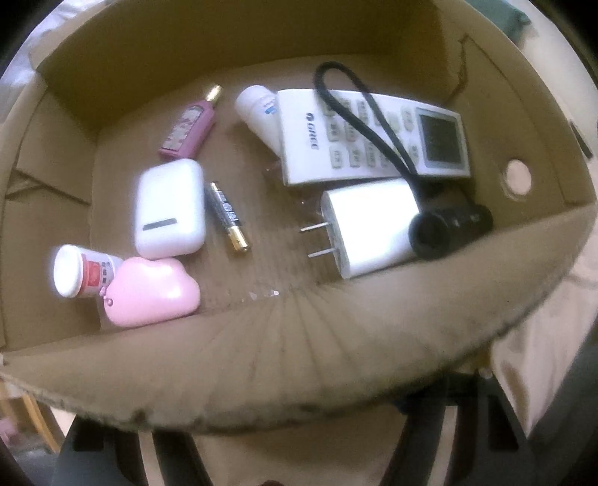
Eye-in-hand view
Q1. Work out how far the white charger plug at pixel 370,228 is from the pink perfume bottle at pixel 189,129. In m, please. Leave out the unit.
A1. 0.121

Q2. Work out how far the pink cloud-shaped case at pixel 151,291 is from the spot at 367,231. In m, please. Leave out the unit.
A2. 0.103

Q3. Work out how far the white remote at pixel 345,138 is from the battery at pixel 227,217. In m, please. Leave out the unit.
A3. 0.068

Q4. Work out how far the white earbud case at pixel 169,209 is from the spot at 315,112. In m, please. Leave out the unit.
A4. 0.079

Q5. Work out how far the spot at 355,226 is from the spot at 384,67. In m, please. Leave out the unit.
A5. 0.152

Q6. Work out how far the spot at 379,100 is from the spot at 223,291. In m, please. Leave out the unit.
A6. 0.117

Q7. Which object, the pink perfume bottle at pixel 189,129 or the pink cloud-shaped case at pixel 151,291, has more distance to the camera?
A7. pink perfume bottle

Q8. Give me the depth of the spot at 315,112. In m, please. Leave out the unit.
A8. 0.078

